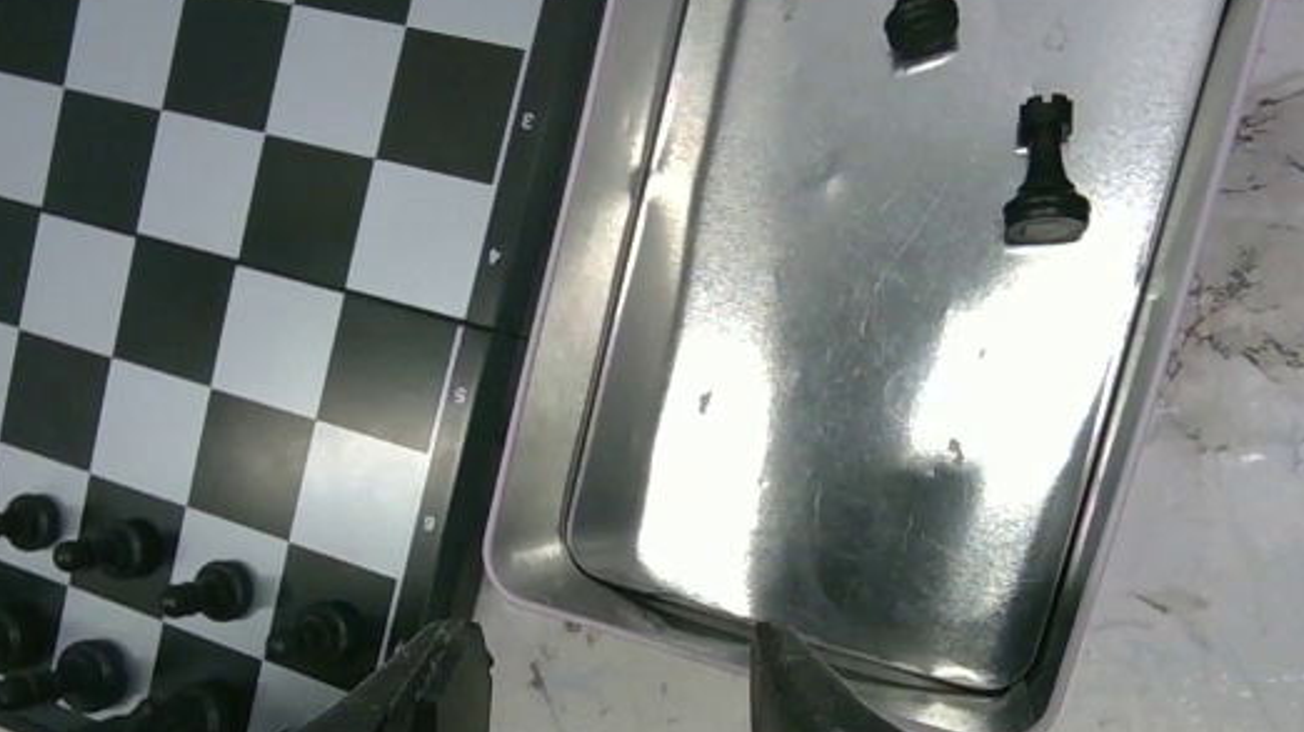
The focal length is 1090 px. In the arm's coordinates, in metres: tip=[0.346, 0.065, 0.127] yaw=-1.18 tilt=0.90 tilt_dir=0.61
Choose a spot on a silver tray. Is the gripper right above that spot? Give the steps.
Silver tray: at (843, 388)
Spot straight below the gripper: (762, 588)
Offset right in the image ~ 0.020 m
Offset up in the image ~ 0.046 m
Image right, in the arm's axes = (cos(yaw), sin(yaw)) = (cos(-1.18), sin(-1.18)) = (0.381, -0.925)
Image up, in the arm's axes = (-sin(yaw), cos(yaw)) = (0.925, 0.381)
Move = offset right * image right + offset up * image up = 0.020 * (0.381, -0.925) + 0.046 * (0.925, 0.381) = (0.050, -0.001) m
New position = tip + move = (0.346, 0.065) + (0.050, -0.001) = (0.396, 0.064) m
Length of the move = sqrt(0.050**2 + (-0.001)**2) = 0.050 m
Lined up (within 0.02 m)? 0.050 >= 0.02, so no
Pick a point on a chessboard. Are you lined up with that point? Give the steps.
Chessboard: at (121, 166)
Spot straight below the gripper: (762, 588)
Offset right in the image ~ -0.162 m
Offset up in the image ~ 0.110 m
Image right, in the arm's axes = (cos(yaw), sin(yaw)) = (cos(-1.18), sin(-1.18)) = (0.381, -0.925)
Image up, in the arm's axes = (-sin(yaw), cos(yaw)) = (0.925, 0.381)
Move = offset right * image right + offset up * image up = -0.162 * (0.381, -0.925) + 0.110 * (0.925, 0.381) = (0.040, 0.192) m
New position = tip + move = (0.346, 0.065) + (0.040, 0.192) = (0.386, 0.257) m
Length of the move = sqrt(0.040**2 + 0.192**2) = 0.196 m
Lined up (within 0.02 m)? 0.196 >= 0.02, so no
